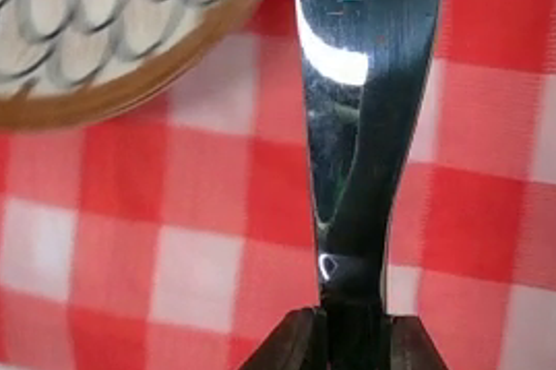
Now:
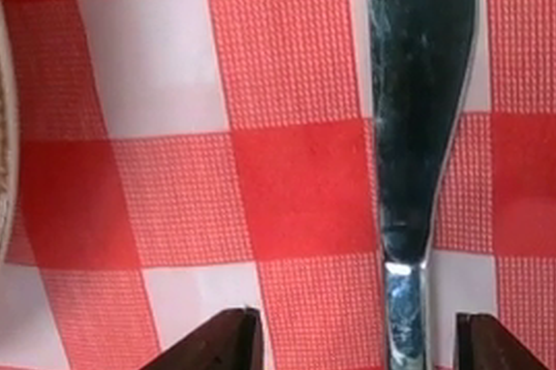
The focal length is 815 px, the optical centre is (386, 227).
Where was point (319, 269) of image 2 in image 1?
[495, 78]
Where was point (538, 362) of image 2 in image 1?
on the gripper
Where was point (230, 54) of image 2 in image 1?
out of view
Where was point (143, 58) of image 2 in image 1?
out of view
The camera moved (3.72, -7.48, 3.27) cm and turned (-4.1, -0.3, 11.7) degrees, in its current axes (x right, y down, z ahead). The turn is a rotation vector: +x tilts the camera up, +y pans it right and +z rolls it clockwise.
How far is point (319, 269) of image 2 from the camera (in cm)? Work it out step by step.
Same point in image 1: (495, 78)
Lens distortion: small
Without the rotation = (495, 78) rotated by (4.1, 0.3, -11.7) degrees = (462, -3)
Disparity in y = -3 − 269 = -272 px
Pixels from centre = -3 − 227 = -230 px
Depth = (focal length × move down − pixels from centre × move ahead) / disparity = (815 × (-7.48) − (-230) × 3.27) / (-272) = (-6096.2 − (-752.1)) / (-272) = -5344.1 / (-272) = 19.6 cm
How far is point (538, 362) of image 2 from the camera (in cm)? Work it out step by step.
Same point in image 1: it moves with the camera, so can't triangulate
Estimated depth ≈ 11.6 cm
